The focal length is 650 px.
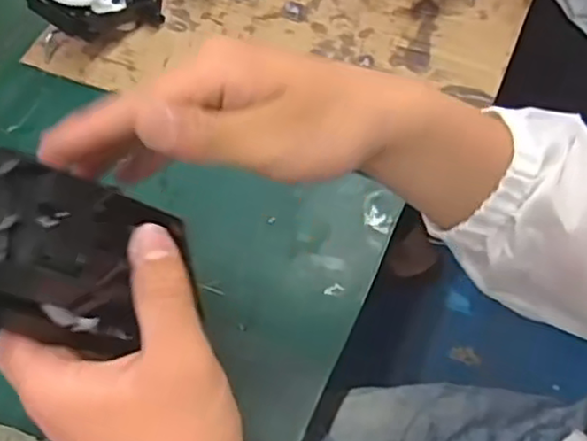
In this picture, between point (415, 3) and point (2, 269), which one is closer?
point (2, 269)

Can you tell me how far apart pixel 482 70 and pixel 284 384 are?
314 millimetres

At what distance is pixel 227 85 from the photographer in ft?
0.895

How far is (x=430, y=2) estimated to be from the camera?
0.600 metres

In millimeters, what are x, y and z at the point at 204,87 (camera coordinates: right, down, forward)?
(-38, -56, 272)

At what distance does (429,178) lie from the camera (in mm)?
339

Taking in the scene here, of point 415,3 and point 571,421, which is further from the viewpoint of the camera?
point 415,3

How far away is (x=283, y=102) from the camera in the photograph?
10.87 inches

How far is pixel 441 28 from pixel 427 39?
19 millimetres

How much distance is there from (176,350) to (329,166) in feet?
0.343

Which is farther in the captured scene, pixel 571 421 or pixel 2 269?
pixel 571 421

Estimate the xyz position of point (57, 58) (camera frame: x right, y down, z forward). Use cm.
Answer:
(-20.4, -14.0, 54.5)

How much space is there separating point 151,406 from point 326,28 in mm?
419

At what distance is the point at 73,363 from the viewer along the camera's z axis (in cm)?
24.8

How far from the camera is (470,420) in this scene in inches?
20.46

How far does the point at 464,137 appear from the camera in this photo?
1.071 ft

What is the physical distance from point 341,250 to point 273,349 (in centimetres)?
8.7

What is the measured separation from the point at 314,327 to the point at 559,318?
15.0cm

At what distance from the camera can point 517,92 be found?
88.2 centimetres

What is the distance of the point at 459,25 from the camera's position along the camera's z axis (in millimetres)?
584

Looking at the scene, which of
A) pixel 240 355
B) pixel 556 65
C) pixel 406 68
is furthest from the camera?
pixel 556 65

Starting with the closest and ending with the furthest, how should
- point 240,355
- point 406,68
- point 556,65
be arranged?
point 240,355, point 406,68, point 556,65

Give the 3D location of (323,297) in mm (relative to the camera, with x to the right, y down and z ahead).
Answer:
(19, 51, 434)
